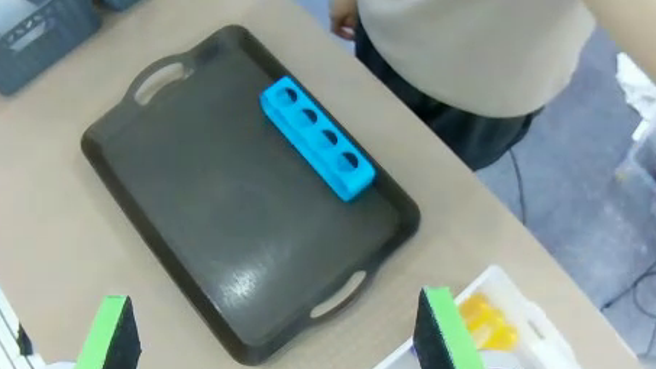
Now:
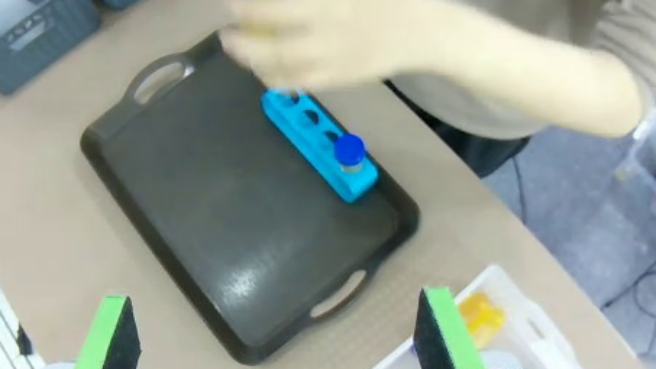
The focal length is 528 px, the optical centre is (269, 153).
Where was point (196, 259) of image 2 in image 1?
[196, 260]
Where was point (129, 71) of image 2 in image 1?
[130, 72]
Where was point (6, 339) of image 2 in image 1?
[6, 339]
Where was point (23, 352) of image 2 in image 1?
[24, 352]
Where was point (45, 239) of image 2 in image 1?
[46, 239]
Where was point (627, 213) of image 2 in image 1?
[627, 214]
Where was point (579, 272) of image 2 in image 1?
[579, 273]
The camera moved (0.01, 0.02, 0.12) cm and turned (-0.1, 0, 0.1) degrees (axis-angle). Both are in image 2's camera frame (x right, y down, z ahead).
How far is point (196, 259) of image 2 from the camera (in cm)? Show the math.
Match in image 1: (196, 260)
Lens distortion: small
Corrected for the turn = (196, 260) rotated by (0.1, 0, -0.1) degrees = (196, 259)
Shift in x = 196 − 196 = 0 px, too small to triangulate
Depth by eye ≈ 64.7 cm
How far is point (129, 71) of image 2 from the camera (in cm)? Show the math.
Match in image 1: (130, 72)
Lens distortion: small
Corrected for the turn = (130, 72) rotated by (0.1, 0, -0.1) degrees = (130, 71)
Shift in x = 130 − 129 = 1 px, too small to triangulate
Depth by eye ≈ 76.0 cm
